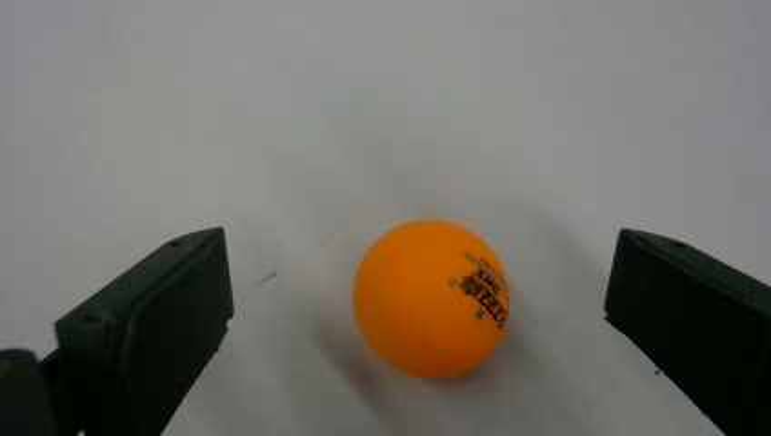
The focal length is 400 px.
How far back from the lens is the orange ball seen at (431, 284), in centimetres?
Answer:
Depth: 8.6 centimetres.
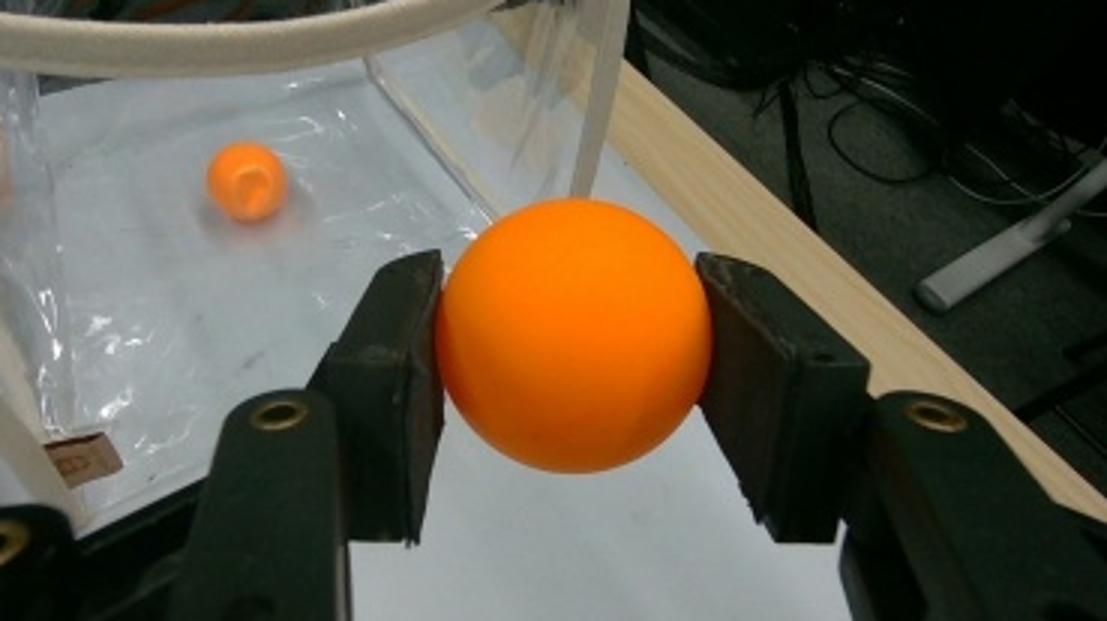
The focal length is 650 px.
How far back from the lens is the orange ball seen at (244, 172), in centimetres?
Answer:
Depth: 32.9 centimetres.
